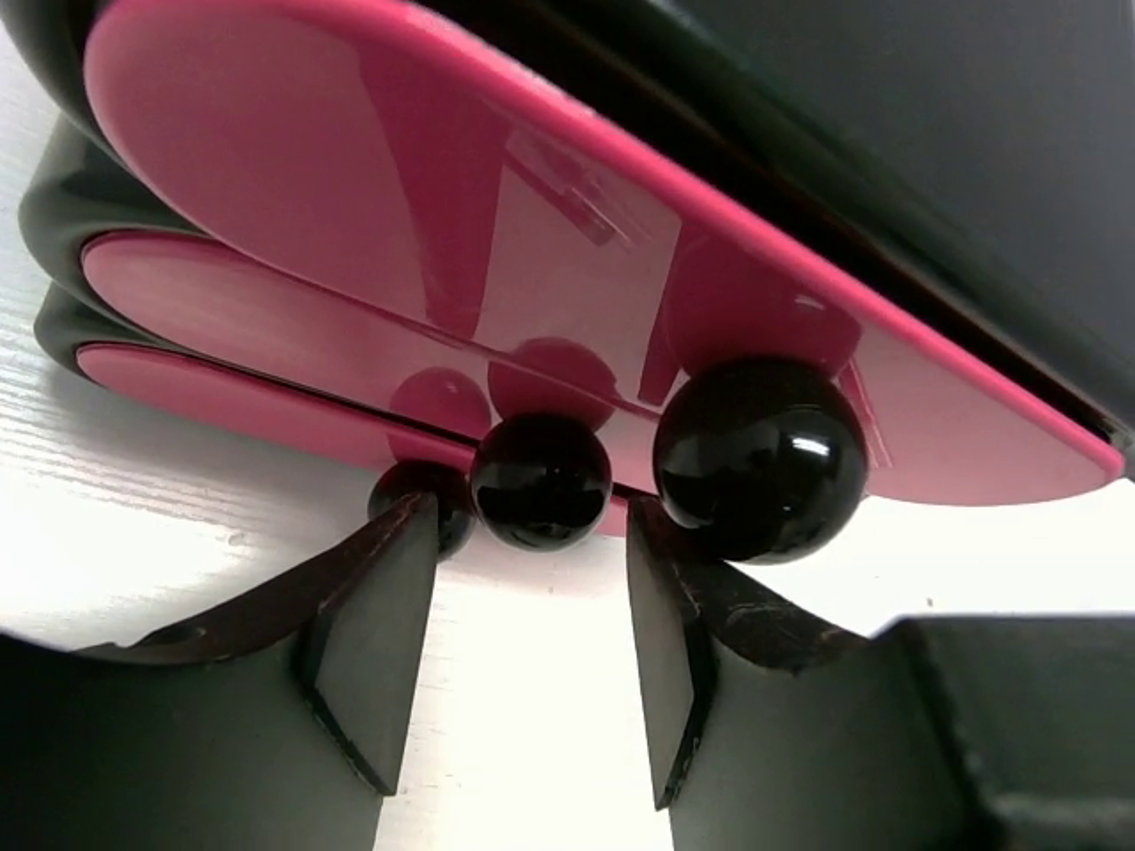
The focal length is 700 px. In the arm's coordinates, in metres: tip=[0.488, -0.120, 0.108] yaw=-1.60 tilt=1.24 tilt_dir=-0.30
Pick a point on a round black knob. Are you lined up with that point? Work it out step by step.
Round black knob: pixel (758, 442)
Spot straight below the gripper: (529, 510)
Error right in the image ≈ -0.010 m (measured in the arm's xy plane; from this camera angle, the point appears right of the landing spot)
Error up in the image ≈ 0.000 m
Image right, in the arm's axes = (cos(yaw), sin(yaw)) = (cos(-1.60), sin(-1.60)) = (-0.029, -1.000)
Image up, in the arm's axes = (-sin(yaw), cos(yaw)) = (1.000, -0.029)
Move = error right × image right + error up × image up = -0.010 × (-0.029, -1.000) + 0.000 × (1.000, -0.029) = (0.000, 0.010) m
Target = tip + move = (0.488, -0.120) + (0.000, 0.010) = (0.488, -0.110) m
Length of the move = √(0.000² + 0.010²) = 0.010 m
Lined up (within 0.02 m)? 0.010 < 0.02, so yes
